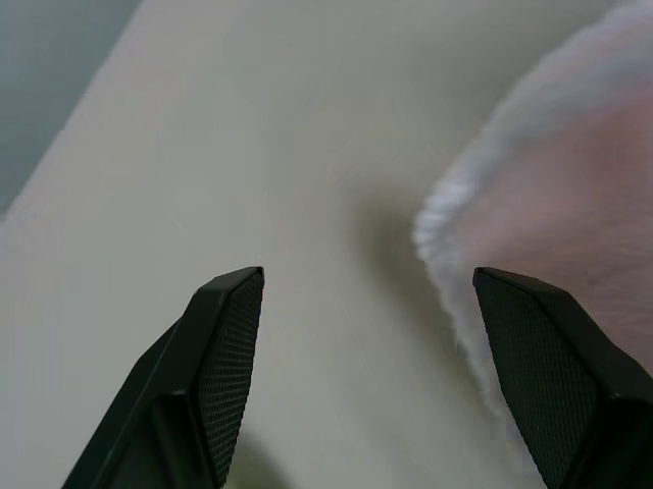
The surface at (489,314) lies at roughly 9.8 cm from the camera.
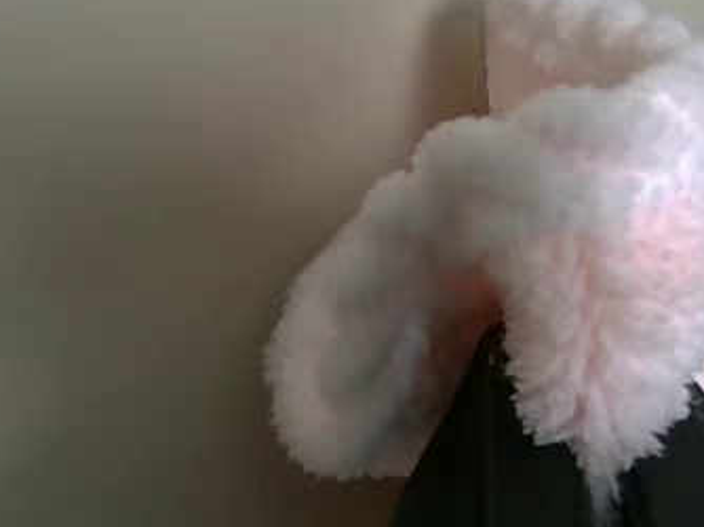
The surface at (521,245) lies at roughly 6.2 cm from the camera.
